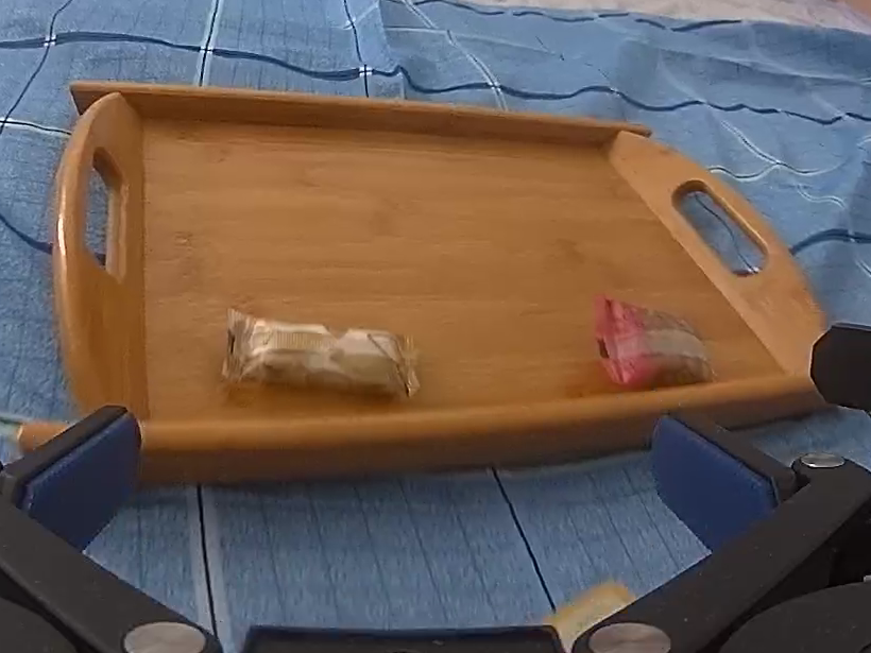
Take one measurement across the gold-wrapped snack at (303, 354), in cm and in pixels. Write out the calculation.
True size: about 6.9 cm
Endpoints: (227, 345), (413, 368)
Size in the image = sqrt((413 - 227)^2 + (368 - 345)^2) = 187 px
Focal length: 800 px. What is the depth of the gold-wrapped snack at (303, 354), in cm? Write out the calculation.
Depth = focal length * true size / size in the image = 800 * 6.9 / 187 = 29.5 cm
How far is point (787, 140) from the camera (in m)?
0.62
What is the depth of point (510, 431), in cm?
27.1
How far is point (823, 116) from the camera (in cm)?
71.7
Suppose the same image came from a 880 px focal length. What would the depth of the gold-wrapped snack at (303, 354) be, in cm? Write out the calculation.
Depth = focal length * true size / size in the image = 880 * 6.9 / 187 = 32.5 cm
